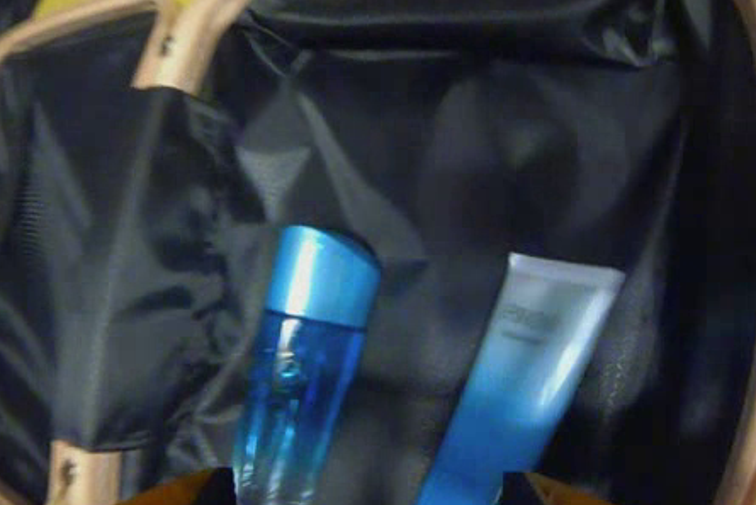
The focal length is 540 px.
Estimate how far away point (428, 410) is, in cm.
20.5
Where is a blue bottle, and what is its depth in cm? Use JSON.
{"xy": [327, 269], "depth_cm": 20.1}
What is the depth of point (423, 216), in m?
0.219
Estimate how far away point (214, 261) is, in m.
0.231
